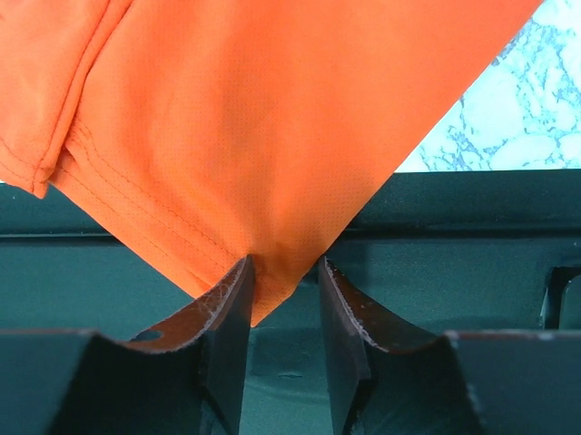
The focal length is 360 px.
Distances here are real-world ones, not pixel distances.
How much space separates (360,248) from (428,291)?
0.033 m

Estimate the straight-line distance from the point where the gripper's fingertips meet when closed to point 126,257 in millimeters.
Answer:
73

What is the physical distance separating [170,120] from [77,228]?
7.4 cm

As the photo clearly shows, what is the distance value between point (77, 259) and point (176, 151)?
0.077 m

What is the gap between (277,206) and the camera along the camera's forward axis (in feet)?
0.453

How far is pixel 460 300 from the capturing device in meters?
0.146

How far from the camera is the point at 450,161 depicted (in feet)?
0.459

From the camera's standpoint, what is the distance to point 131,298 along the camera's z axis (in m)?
0.163

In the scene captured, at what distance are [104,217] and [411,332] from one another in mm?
130

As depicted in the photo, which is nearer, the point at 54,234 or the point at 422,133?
the point at 422,133

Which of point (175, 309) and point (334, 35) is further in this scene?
point (175, 309)

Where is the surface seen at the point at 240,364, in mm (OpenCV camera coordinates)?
(-13, 40, 97)

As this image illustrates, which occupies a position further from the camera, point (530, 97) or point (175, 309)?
point (175, 309)

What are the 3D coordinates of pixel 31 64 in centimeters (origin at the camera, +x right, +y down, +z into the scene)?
(-9.8, -5.9, 13.4)

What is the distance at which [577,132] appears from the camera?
0.133m

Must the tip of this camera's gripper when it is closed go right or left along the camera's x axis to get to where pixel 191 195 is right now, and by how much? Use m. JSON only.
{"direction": "left", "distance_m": 0.037}

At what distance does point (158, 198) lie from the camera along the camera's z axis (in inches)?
5.59

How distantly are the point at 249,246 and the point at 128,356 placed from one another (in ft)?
0.336

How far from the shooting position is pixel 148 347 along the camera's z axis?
0.209 ft

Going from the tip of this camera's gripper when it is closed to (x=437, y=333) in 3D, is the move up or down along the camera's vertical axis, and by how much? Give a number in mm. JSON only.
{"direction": "down", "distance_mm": 28}

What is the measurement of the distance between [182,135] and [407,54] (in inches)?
3.44

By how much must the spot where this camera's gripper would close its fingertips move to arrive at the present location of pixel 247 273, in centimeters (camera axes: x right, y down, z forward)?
(-1.3, -0.1, -2.2)

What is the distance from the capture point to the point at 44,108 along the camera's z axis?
134 millimetres

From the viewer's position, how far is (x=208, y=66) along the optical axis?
12.8cm

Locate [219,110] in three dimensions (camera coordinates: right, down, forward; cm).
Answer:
(-2.6, -4.0, 13.2)
